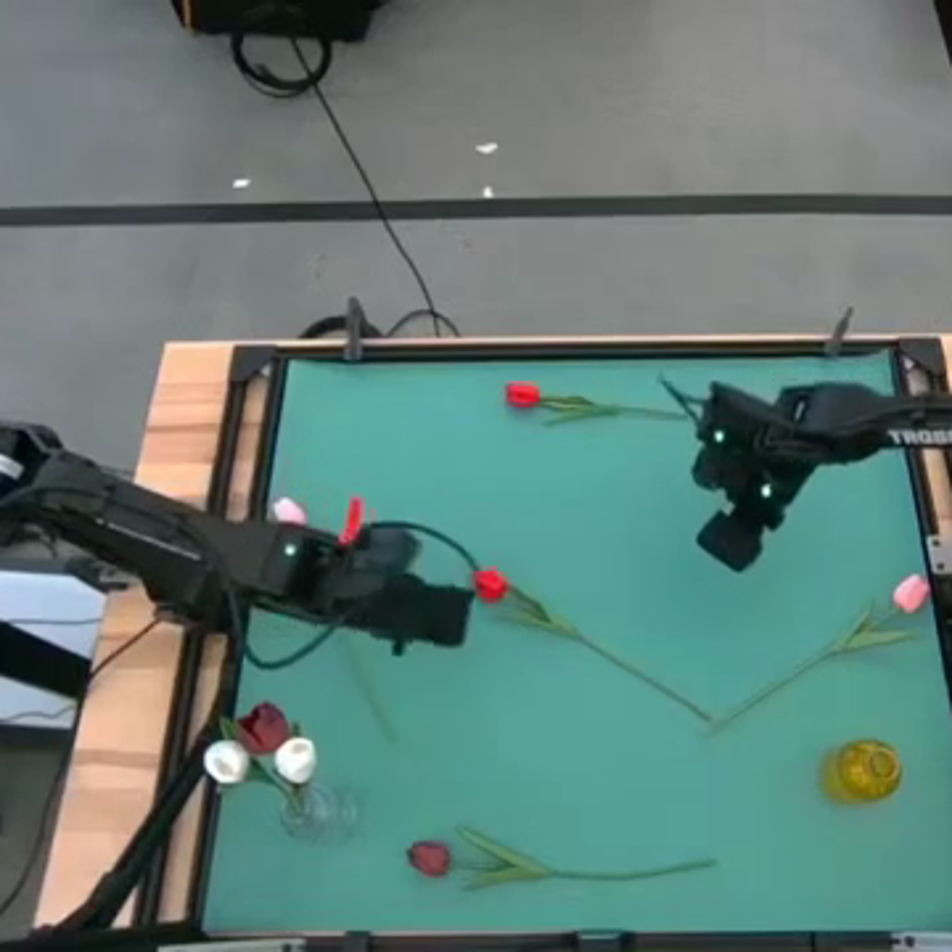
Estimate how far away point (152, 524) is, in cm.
70.2
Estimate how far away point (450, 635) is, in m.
0.846
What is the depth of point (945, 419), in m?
0.733
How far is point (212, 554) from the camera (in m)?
0.721
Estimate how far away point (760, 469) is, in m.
0.899
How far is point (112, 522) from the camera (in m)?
0.688
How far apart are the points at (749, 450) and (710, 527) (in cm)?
9.1
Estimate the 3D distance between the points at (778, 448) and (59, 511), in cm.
63.3
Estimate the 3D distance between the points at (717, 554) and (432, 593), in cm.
30.1
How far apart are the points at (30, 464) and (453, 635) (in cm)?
40.6
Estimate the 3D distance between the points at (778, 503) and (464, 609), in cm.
35.3
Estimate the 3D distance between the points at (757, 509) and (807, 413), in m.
0.148
